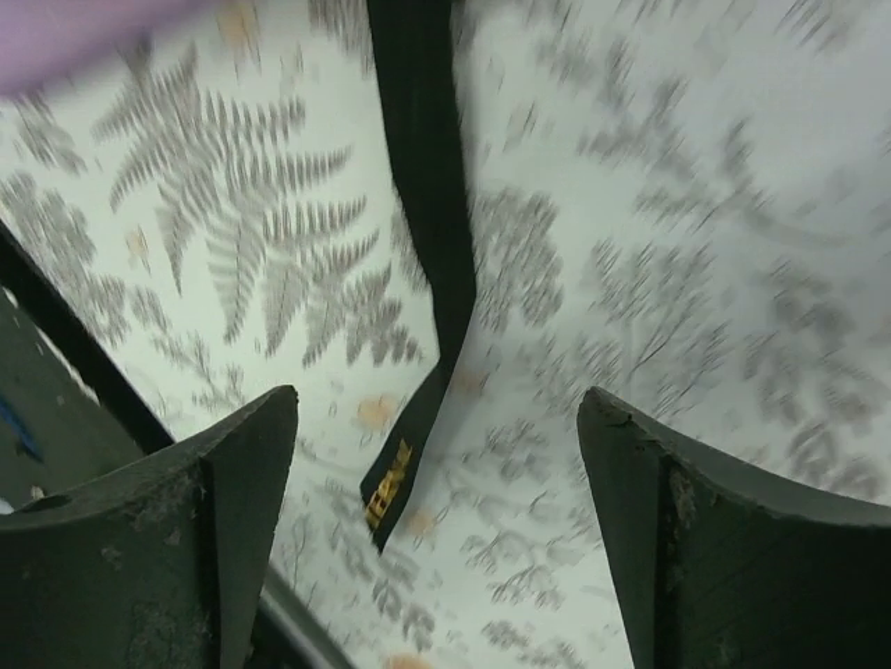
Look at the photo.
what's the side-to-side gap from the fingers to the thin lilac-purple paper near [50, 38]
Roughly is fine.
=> left: 14 cm
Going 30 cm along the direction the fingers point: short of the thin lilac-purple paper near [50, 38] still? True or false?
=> false
